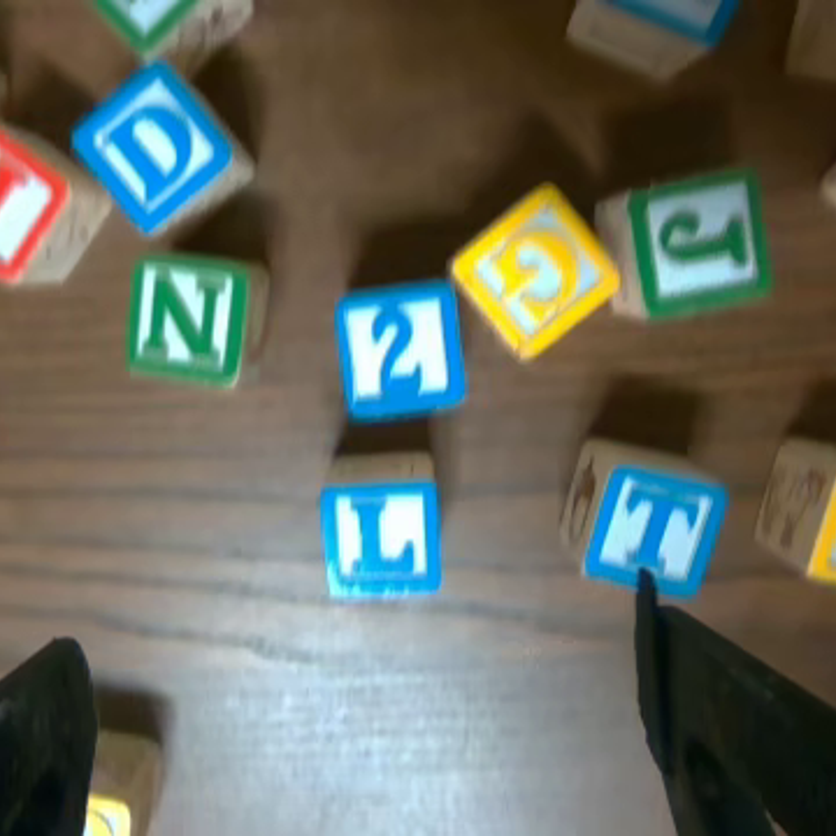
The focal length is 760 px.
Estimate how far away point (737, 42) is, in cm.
19.4
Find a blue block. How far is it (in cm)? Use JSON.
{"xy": [382, 519], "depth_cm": 19.4}
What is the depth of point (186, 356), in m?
0.189
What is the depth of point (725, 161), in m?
0.200
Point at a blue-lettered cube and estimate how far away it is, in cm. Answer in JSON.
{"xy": [395, 321], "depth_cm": 18.4}
